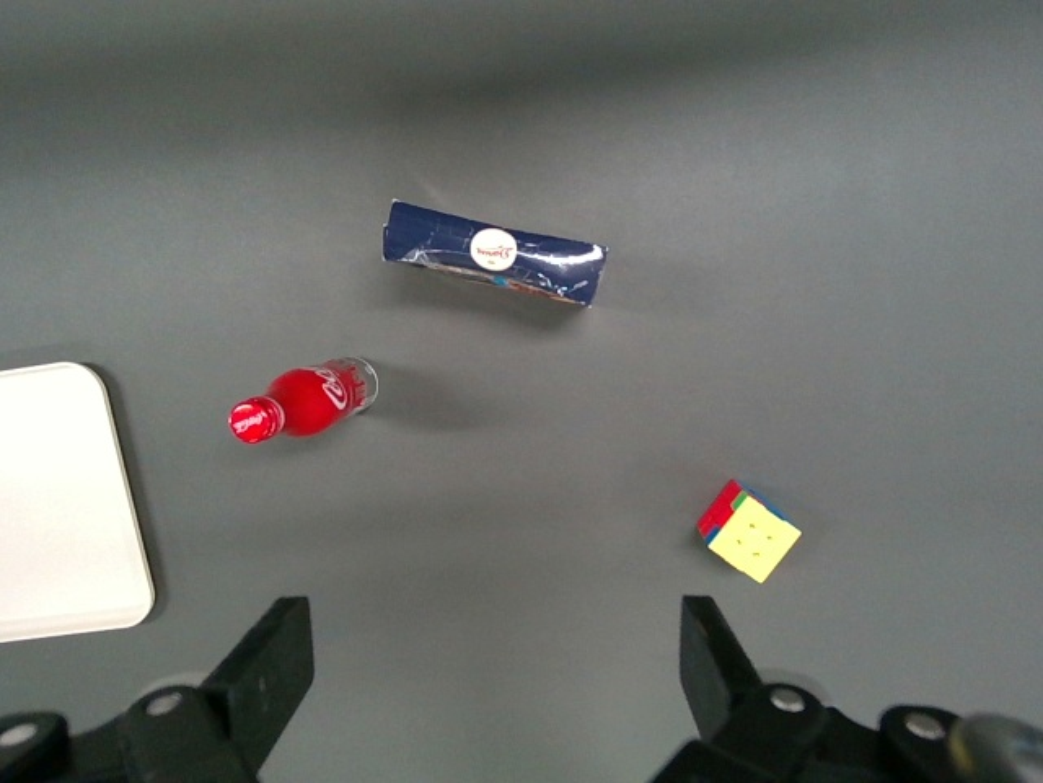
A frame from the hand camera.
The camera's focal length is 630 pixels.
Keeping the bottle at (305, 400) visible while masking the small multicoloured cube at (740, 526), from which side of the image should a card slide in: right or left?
Right

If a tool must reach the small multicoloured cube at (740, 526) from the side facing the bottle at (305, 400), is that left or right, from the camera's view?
Left

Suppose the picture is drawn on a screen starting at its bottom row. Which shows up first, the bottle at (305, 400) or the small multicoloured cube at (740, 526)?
The small multicoloured cube

